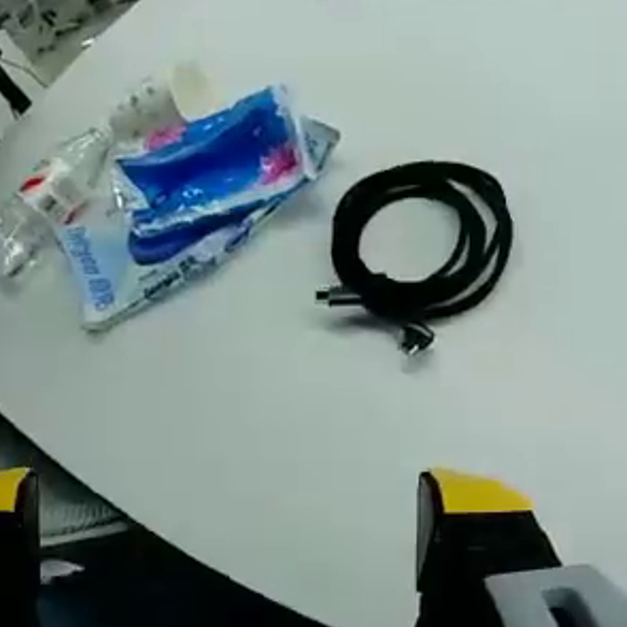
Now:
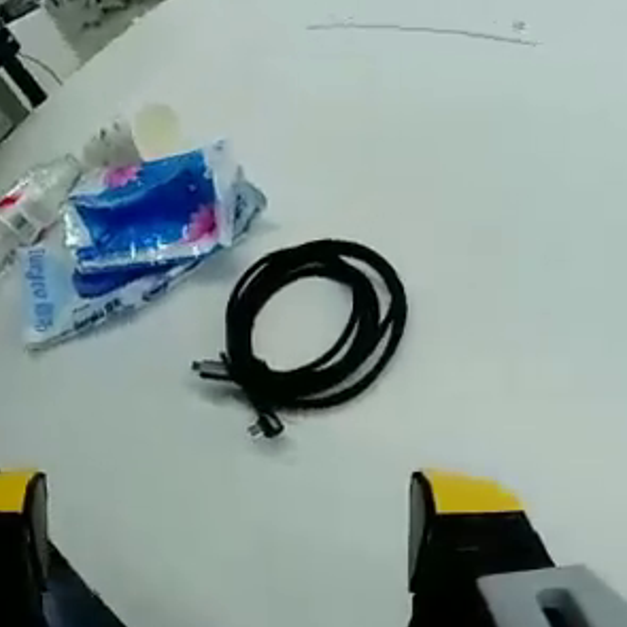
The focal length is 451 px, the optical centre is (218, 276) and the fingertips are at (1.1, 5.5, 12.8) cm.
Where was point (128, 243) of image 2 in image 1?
[192, 198]
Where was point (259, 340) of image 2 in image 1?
[372, 261]
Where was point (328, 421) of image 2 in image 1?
[465, 328]
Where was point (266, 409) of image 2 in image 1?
[410, 320]
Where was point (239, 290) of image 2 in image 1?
[340, 212]
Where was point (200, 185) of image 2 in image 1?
[268, 127]
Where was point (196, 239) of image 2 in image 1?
[274, 179]
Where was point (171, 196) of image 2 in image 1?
[235, 143]
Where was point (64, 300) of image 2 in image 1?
[123, 272]
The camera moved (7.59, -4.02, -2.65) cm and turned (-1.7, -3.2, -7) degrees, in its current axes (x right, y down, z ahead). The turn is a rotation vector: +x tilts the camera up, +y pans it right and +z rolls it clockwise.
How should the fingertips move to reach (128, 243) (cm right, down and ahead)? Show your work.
Match in image 1: (192, 198)
Lens distortion: small
With the camera's turn undone = (192, 198) rotated by (1.7, 3.2, 7) degrees = (228, 183)
Disparity in x = 228 - 128 = 100 px
Pixels from centre = 228 - 218 = 10 px
Depth = (focal length * move right - pixels from centre * move ahead) / disparity = (451 * 7.59 - 10 * (-2.65)) / 100 = (3423.09 - (-26.5)) / 100 = 3449.59 / 100 = 34.5 cm
Right of the camera = (x - centre x) * depth / focal length = (128 - 218) * 34.5 / 451 = -6.9 cm
Down from the camera = (y - centre y) * depth / focal length = (243 - 276) * 34.5 / 451 = -2.5 cm
Offset = (right, down, depth) - fingertips = (-6.9, -2.5, 34.5) - (1.1, 5.5, 12.8) = (-8.0, -8.0, 21.7) cm
Between the fingers? no
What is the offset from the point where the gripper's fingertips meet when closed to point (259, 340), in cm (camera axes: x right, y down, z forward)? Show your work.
Match in image 1: (372, 261)
Lens distortion: small
With the camera's turn undone = (372, 261) rotated by (1.7, 3.2, 7) degrees = (402, 268)
Disparity in x = 402 - 259 = 143 px
Pixels from centre = 402 - 218 = 184 px
Depth = (focal length * move right - pixels from centre * move ahead) / disparity = (451 * 7.59 - 184 * (-2.65)) / 143 = (3423.09 - (-487.6)) / 143 = 3910.69 / 143 = 27.3 cm
Right of the camera = (x - centre x) * depth / focal length = (259 - 218) * 27.3 / 451 = 2.5 cm
Down from the camera = (y - centre y) * depth / focal length = (340 - 276) * 27.3 / 451 = 3.9 cm
Offset = (right, down, depth) - fingertips = (2.5, 3.9, 27.3) - (1.1, 5.5, 12.8) = (1.4, -1.6, 14.5) cm
Between the fingers? no
